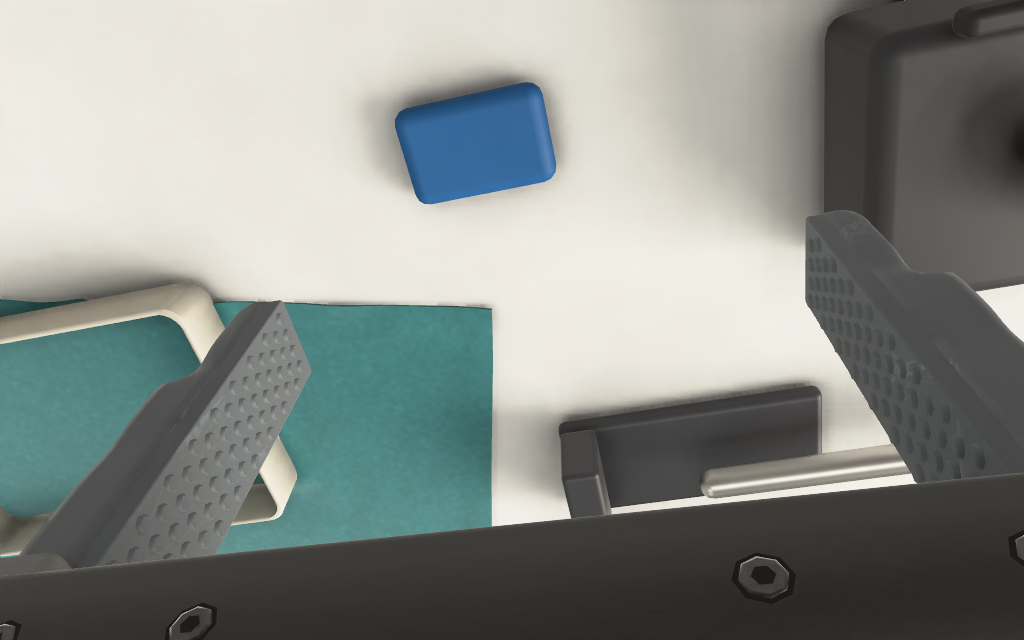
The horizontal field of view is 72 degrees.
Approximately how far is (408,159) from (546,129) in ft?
0.185

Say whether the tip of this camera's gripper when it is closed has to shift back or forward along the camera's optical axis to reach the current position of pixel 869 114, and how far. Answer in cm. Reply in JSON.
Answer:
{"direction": "forward", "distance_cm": 7.8}

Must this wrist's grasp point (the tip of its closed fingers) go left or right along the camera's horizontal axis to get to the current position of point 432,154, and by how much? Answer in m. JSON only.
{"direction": "left", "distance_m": 0.037}

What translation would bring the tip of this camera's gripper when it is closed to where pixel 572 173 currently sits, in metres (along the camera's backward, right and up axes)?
(-0.143, 0.020, 0.057)

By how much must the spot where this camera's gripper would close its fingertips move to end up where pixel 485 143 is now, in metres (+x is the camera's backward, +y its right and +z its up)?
(-0.124, -0.016, 0.065)

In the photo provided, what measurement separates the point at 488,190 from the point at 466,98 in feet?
0.122

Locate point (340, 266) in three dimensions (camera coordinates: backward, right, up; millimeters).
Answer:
(-322, -79, 25)

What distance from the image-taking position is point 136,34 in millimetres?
273

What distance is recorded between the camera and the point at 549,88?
0.912ft

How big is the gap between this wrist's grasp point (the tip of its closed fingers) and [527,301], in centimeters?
17.6

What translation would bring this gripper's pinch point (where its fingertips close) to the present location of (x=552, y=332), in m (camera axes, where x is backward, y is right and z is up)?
(-0.184, 0.014, -0.010)

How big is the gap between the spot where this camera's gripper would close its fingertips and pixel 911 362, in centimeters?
7.5

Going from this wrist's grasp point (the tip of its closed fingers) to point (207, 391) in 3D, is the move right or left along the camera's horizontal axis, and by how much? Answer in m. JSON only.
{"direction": "left", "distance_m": 0.061}

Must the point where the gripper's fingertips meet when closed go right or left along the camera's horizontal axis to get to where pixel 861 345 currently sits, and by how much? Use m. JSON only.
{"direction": "right", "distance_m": 0.053}

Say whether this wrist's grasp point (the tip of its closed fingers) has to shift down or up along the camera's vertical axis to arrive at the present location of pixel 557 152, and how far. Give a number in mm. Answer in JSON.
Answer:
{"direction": "up", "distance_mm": 65}

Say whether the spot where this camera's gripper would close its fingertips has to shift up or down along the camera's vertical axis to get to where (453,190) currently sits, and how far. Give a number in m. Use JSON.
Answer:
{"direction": "up", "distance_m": 0.048}

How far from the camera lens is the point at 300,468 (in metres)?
0.385

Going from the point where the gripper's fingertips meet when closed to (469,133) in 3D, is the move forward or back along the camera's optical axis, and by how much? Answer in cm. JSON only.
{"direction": "forward", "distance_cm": 12.2}

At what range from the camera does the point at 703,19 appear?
263mm
